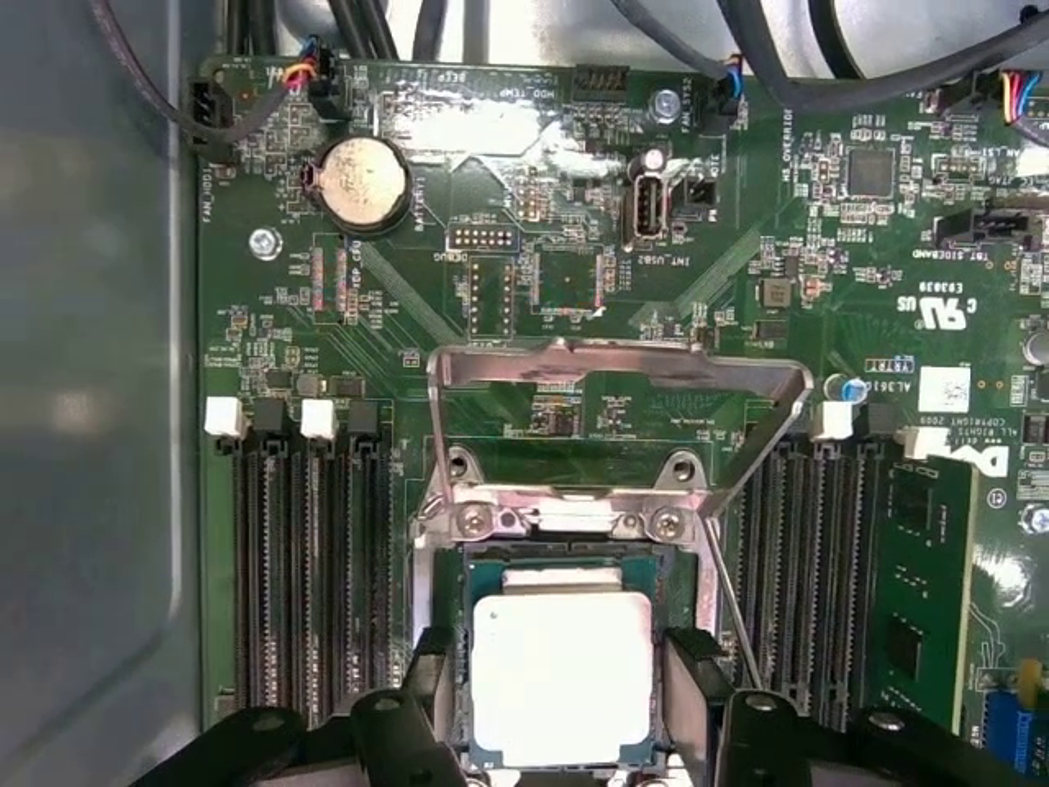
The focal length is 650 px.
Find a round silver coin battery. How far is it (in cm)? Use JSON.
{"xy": [363, 182], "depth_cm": 14.9}
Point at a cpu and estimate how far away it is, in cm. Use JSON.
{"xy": [561, 673], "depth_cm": 15.3}
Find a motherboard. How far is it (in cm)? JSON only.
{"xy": [541, 279], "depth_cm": 15.8}
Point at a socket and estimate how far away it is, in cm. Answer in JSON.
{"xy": [623, 363], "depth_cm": 16.0}
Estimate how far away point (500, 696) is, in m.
0.15
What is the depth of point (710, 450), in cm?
16.2
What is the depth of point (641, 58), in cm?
16.8
